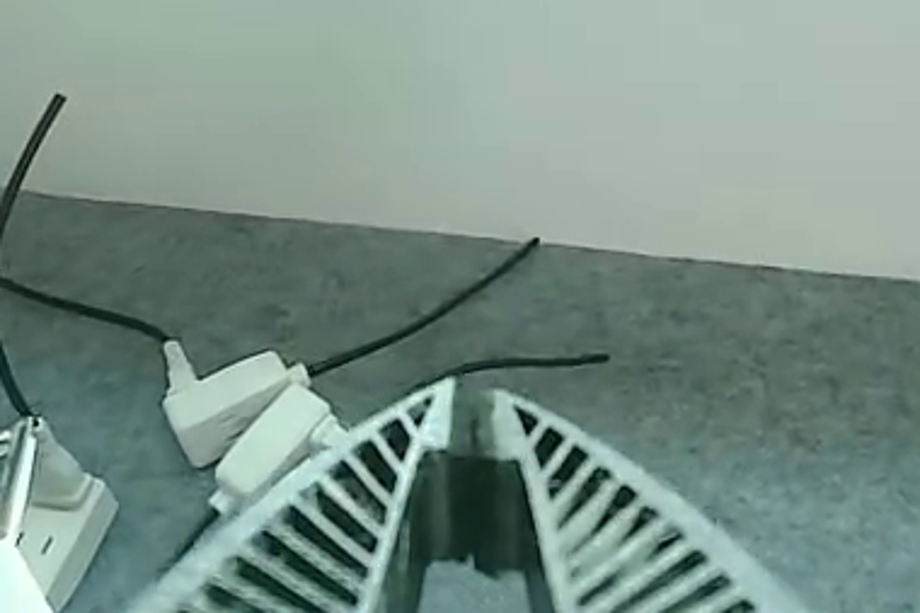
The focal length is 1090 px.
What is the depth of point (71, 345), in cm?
49.3
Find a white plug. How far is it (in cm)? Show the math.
Position in the image: (296, 425)
Endpoints: (216, 477), (327, 404)
Apparent span = √((327 - 216)² + (477 - 404)²) = 133 px
True span ≈ 4.9 cm
Distance from the camera = focal length × true span / apparent span = 1090 × 4.9 / 133 = 40.2 cm
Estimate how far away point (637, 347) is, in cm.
48.7
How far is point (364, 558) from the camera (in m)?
0.099
